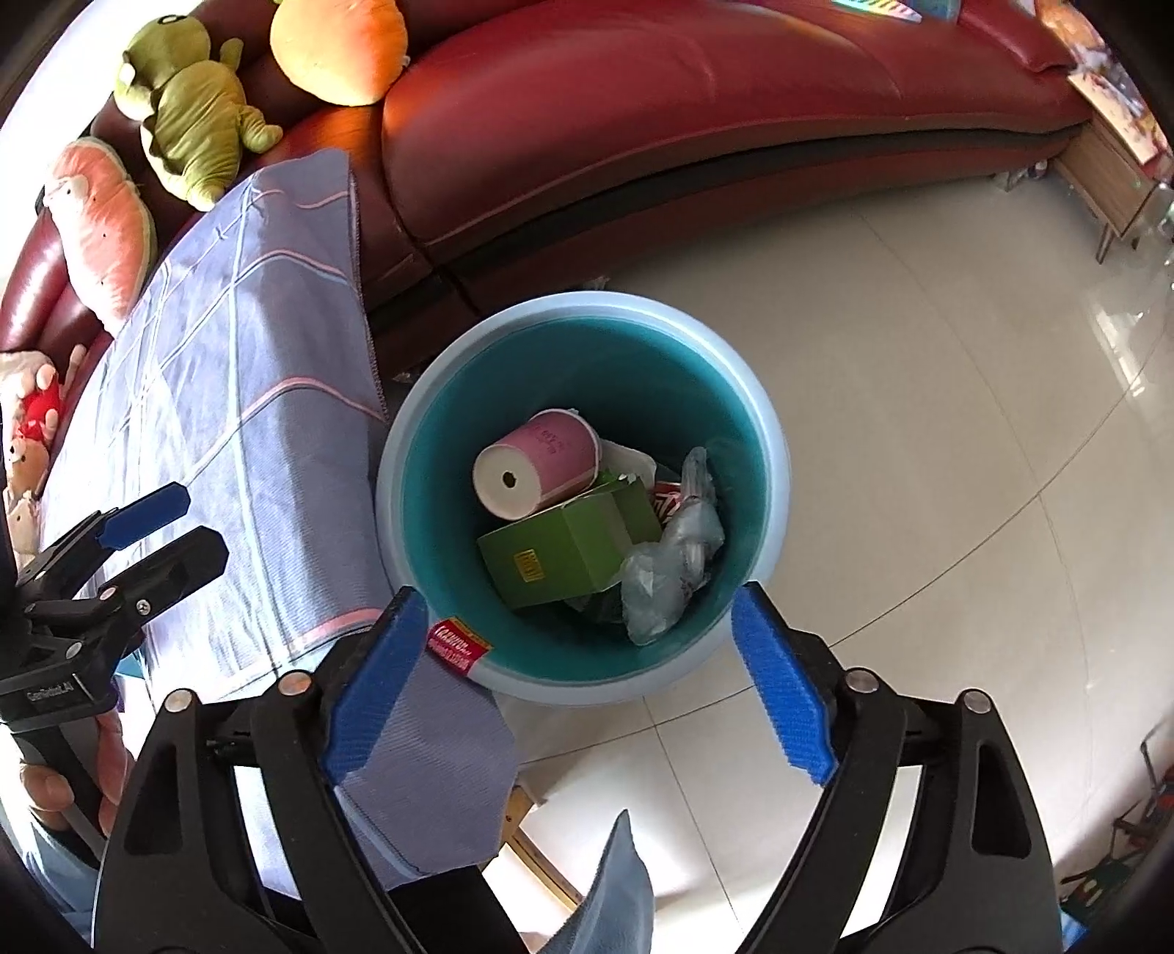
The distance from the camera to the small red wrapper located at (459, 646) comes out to 223 millimetres.
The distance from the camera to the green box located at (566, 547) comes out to 282 millimetres.
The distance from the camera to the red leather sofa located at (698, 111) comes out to 379 millimetres.
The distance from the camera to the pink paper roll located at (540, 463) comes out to 296 millimetres.
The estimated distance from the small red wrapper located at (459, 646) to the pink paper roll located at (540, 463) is 129 millimetres.
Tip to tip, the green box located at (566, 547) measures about 131 millimetres.
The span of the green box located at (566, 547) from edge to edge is 61 millimetres.
